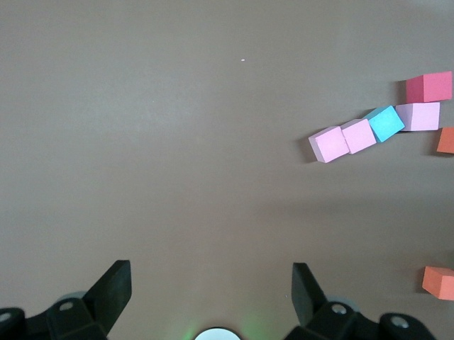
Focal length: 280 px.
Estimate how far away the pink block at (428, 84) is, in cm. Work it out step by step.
Real size ≈ 5.8 cm
Edges: (427, 74), (431, 101)
Size in the image = sqrt((431 - 427)^2 + (101 - 74)^2) = 27 px
Depth = focal length * real size / size in the image = 280 * 5.8 / 27 = 60.1 cm
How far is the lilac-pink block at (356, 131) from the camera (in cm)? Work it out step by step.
Real size ≈ 6.7 cm
Edges: (352, 120), (363, 148)
Size in the image = sqrt((363 - 352)^2 + (148 - 120)^2) = 30 px
Depth = focal length * real size / size in the image = 280 * 6.7 / 30 = 62.5 cm
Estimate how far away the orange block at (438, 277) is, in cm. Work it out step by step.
Real size ≈ 7.6 cm
Edges: (437, 297), (440, 267)
Size in the image = sqrt((440 - 437)^2 + (297 - 267)^2) = 30 px
Depth = focal length * real size / size in the image = 280 * 7.6 / 30 = 70.9 cm
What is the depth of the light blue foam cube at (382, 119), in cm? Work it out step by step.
Real size ≈ 6.8 cm
Edges: (376, 109), (392, 135)
Size in the image = sqrt((392 - 376)^2 + (135 - 109)^2) = 31 px
Depth = focal length * real size / size in the image = 280 * 6.8 / 31 = 61.4 cm
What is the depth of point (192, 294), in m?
0.73
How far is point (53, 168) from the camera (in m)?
0.69
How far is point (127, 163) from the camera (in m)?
0.68
